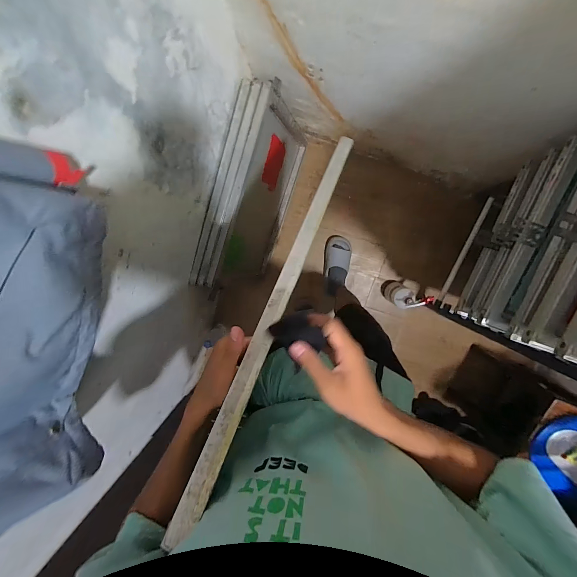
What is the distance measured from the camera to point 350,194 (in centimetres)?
136.1

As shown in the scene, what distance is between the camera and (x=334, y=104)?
99.1cm

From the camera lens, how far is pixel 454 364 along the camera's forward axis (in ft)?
4.70

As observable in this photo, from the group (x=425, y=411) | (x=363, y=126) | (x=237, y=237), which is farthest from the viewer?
(x=425, y=411)

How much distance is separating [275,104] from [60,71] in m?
0.72

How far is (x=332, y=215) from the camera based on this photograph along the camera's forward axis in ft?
4.50

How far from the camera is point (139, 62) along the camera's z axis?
1.618 feet

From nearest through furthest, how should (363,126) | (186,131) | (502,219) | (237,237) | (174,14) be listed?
1. (174,14)
2. (186,131)
3. (502,219)
4. (363,126)
5. (237,237)

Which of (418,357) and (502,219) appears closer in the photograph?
(502,219)

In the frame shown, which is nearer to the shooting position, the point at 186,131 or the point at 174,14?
the point at 174,14

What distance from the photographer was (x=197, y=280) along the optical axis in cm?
101.4

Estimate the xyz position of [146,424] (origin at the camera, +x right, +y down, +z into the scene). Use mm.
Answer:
(-502, 480, 1033)

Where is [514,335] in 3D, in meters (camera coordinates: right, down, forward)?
(0.511, 0.107, 0.663)

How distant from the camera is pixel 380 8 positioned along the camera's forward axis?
0.58 meters

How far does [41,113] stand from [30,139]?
0.04 metres

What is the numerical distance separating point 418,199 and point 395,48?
77.8 centimetres

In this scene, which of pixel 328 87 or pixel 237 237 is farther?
pixel 237 237

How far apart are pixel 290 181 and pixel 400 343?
3.145ft

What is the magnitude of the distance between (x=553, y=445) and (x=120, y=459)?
1357 millimetres

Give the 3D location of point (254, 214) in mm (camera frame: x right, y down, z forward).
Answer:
(-152, -329, 1297)

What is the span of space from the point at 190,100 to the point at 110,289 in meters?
0.47

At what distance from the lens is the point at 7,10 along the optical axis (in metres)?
0.30

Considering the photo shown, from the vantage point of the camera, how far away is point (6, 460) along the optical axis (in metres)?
0.35
